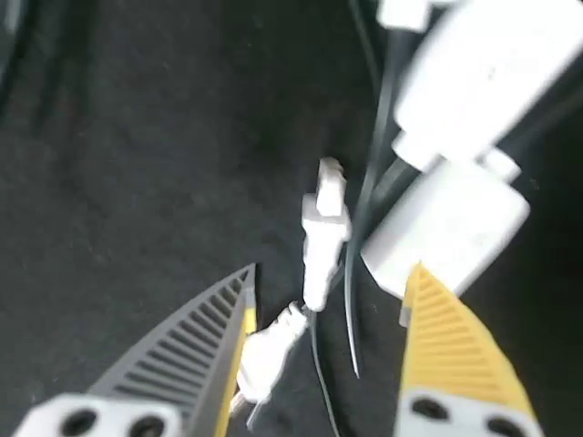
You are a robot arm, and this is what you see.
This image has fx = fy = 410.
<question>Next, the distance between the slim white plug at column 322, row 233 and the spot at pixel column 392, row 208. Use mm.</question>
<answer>~29 mm</answer>
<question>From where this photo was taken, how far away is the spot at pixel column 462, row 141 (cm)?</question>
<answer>~11.9 cm</answer>
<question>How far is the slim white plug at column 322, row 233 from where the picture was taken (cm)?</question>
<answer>~13.4 cm</answer>
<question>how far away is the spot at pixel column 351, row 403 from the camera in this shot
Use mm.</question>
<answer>~188 mm</answer>
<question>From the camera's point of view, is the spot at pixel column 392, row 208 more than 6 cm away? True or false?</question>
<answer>True</answer>
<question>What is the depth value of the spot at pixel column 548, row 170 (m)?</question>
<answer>~0.140 m</answer>
